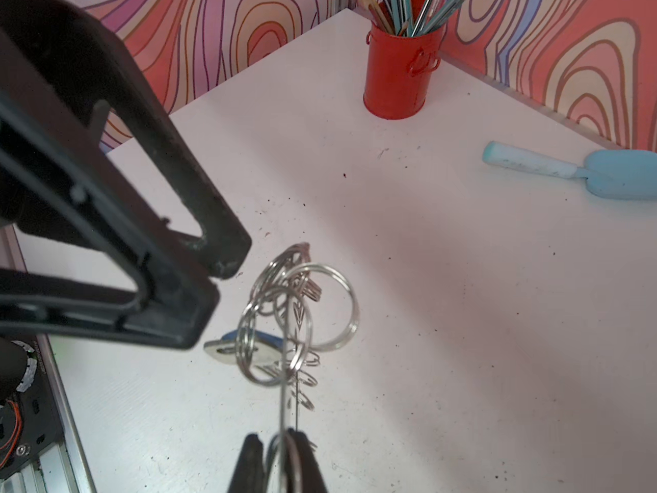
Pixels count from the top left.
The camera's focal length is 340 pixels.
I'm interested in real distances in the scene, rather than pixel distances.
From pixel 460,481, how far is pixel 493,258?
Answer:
8.8 inches.
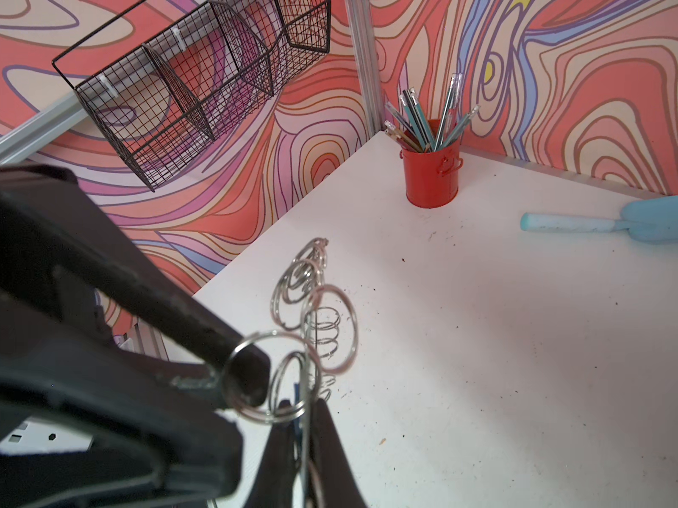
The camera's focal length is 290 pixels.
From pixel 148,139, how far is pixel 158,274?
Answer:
20.6 inches.
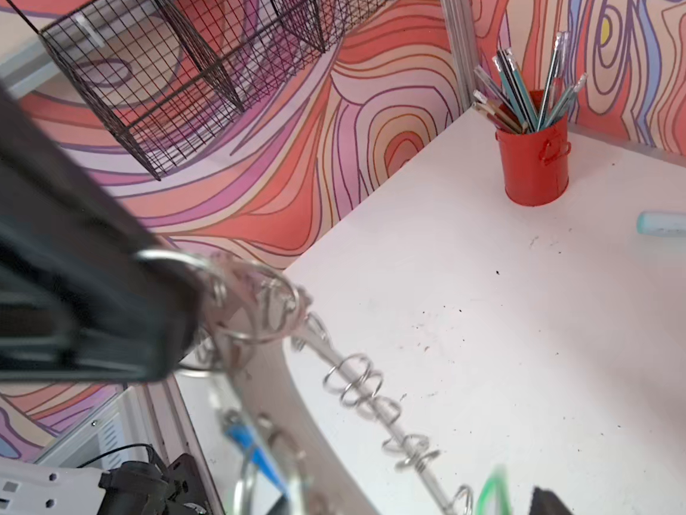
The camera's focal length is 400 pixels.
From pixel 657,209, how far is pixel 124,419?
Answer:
31.4 inches.
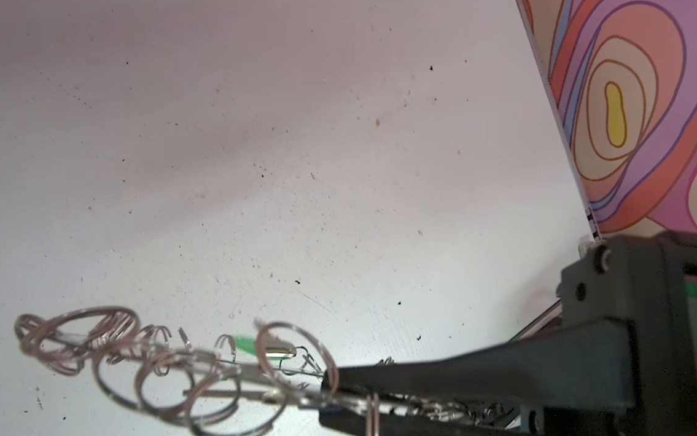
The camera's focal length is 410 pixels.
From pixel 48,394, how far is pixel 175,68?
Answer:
11.7 inches.
